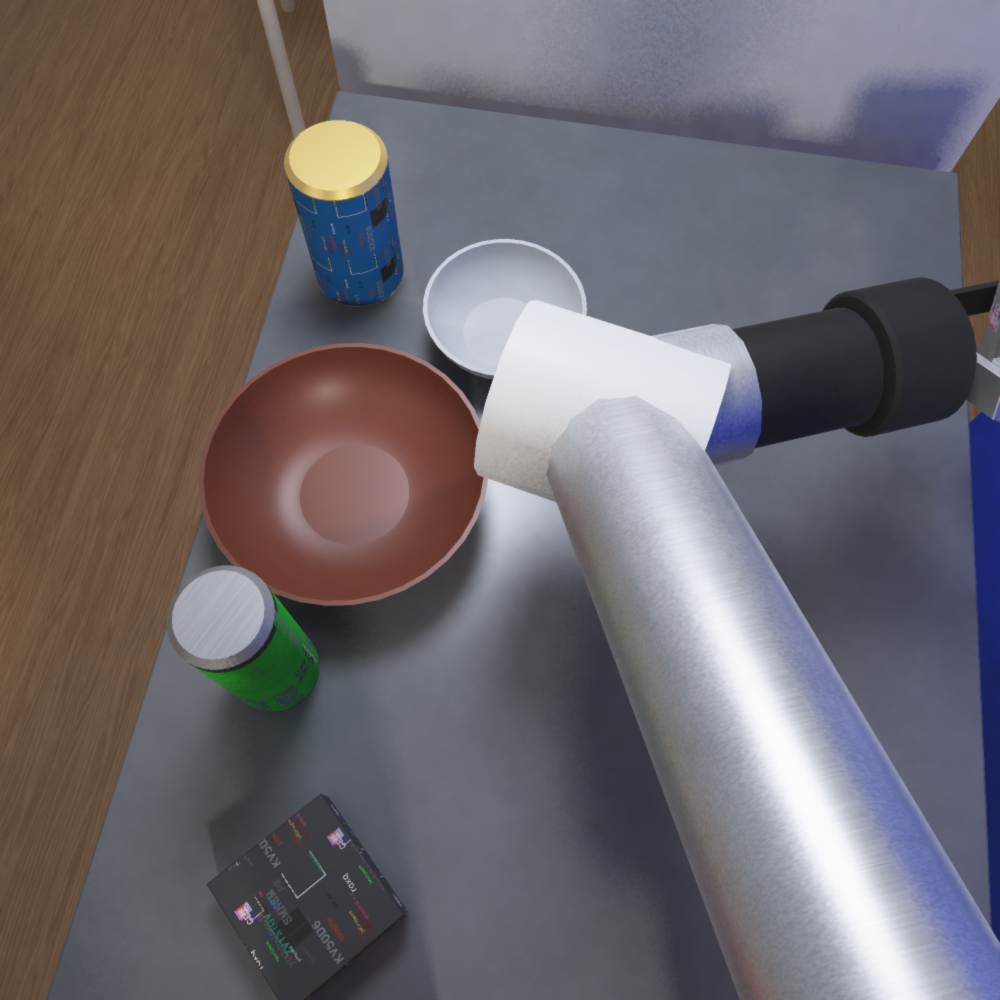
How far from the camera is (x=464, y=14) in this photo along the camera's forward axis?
70.1 cm

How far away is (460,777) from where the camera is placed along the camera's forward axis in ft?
1.752

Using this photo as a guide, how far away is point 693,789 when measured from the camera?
0.278 metres

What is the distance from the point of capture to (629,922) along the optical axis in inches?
19.86

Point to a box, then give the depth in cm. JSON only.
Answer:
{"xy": [307, 900], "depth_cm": 48.2}

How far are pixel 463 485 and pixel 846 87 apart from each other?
454 mm

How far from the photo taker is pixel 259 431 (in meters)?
0.598

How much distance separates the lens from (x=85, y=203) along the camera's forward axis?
175.4cm

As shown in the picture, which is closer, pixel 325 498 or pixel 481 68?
pixel 325 498

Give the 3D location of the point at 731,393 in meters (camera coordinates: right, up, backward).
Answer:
(0.111, 0.051, -0.425)

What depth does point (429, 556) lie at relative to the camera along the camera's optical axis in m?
0.565

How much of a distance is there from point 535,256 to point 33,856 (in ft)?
3.889

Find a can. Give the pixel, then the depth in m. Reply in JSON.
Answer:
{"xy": [243, 638], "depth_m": 0.430}

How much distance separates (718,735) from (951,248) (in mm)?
569

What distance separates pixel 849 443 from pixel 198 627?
0.450 metres

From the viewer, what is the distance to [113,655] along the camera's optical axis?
1407 mm

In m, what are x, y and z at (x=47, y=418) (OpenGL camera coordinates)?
(-0.803, 0.145, -1.569)

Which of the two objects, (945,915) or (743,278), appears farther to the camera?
(743,278)

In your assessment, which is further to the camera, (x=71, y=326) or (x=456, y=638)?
(x=71, y=326)
